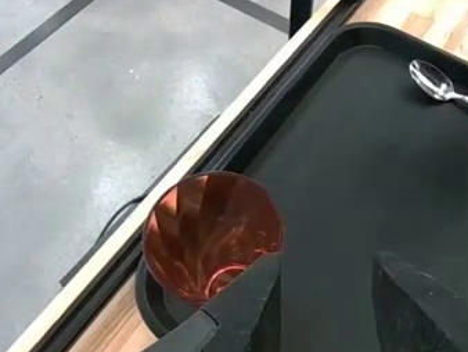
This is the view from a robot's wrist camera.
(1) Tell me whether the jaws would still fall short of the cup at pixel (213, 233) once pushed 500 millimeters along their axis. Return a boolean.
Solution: false
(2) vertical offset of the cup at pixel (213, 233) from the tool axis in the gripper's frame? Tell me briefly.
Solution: You'd move 89 millimeters down.
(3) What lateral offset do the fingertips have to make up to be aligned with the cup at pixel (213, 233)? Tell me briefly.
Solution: Roughly 70 millimeters left.
